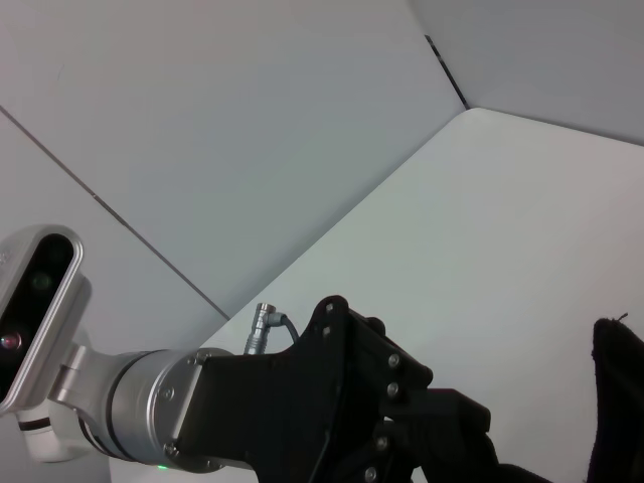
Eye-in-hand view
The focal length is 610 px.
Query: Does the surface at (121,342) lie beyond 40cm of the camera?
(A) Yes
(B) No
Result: A
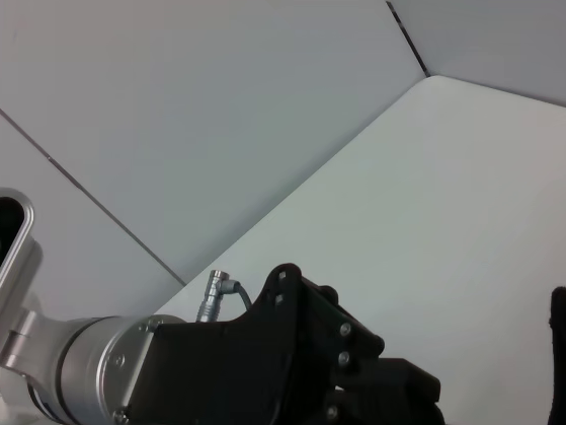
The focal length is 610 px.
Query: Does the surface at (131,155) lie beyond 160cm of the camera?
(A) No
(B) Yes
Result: A
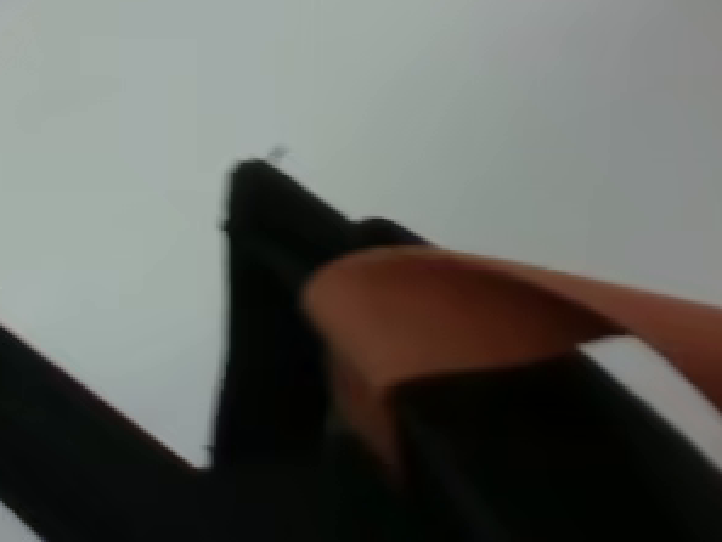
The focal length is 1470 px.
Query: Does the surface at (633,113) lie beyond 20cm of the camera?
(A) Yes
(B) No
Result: A
